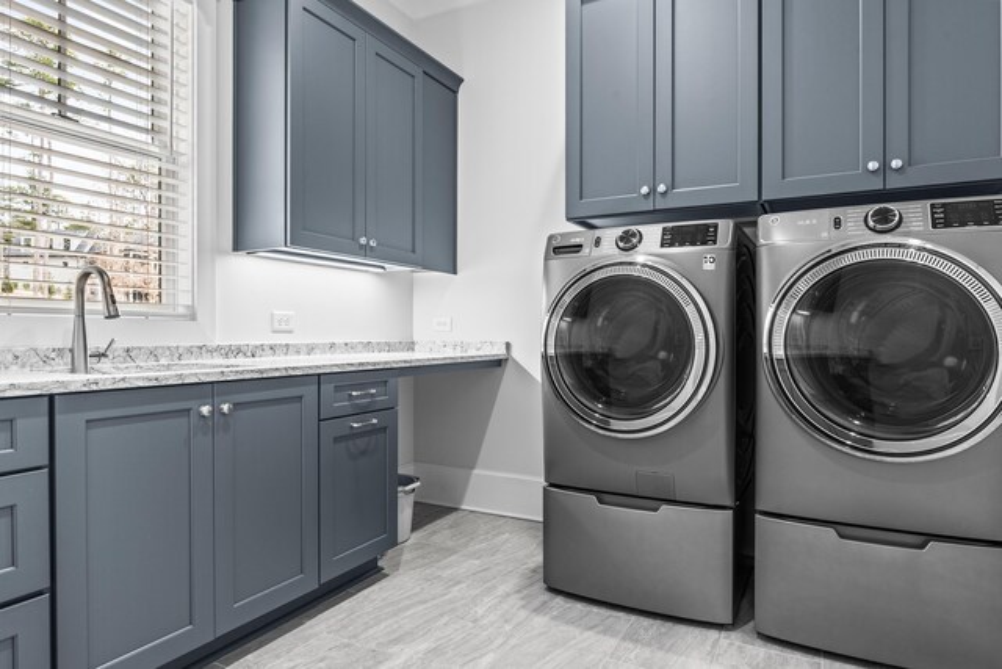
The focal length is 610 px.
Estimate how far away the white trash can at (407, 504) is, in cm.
295.3
